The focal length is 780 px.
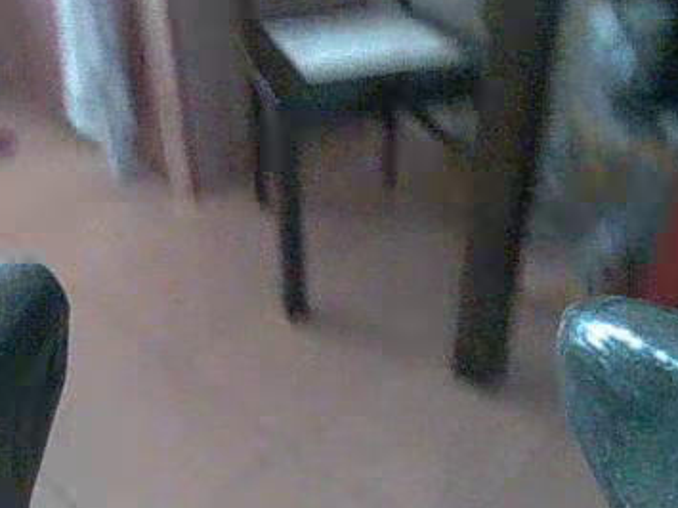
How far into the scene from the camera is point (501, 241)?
3.408 feet

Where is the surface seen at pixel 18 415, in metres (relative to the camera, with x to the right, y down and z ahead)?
(-0.035, 0.018, 0.081)

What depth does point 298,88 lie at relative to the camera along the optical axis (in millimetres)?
1117

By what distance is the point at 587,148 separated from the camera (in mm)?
1190

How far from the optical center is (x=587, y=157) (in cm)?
119.1

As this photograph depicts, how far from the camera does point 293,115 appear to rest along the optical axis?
3.686ft

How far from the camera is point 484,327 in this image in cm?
113.8

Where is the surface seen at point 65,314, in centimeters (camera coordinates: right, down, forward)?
(-3.7, 0.8, 10.1)

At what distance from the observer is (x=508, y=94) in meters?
0.932

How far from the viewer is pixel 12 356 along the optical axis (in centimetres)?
7.8

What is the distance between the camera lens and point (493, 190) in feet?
3.302

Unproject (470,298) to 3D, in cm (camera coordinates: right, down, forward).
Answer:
(18.6, 6.4, 113.0)
